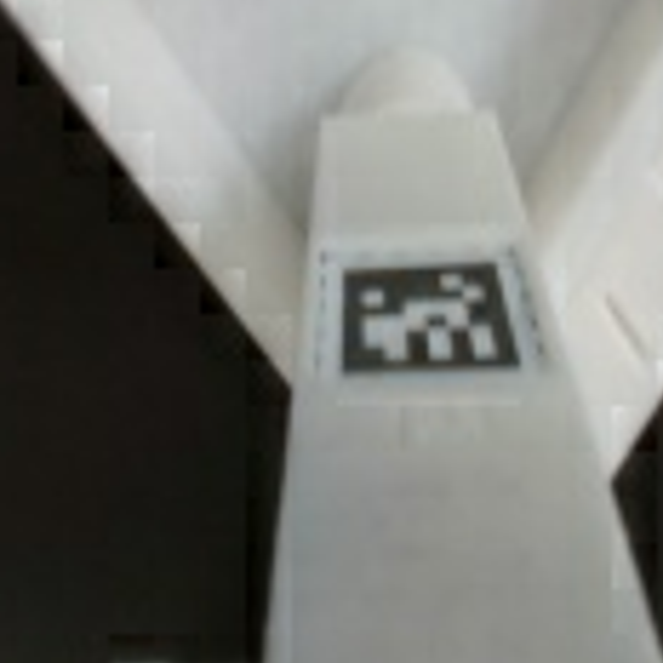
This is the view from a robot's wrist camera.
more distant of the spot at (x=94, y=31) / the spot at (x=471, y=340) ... spot at (x=94, y=31)
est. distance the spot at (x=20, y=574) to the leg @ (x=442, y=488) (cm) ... 16
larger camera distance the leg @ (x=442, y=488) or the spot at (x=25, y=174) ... spot at (x=25, y=174)
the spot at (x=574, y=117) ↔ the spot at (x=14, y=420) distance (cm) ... 13
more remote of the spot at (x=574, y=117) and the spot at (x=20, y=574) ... spot at (x=20, y=574)
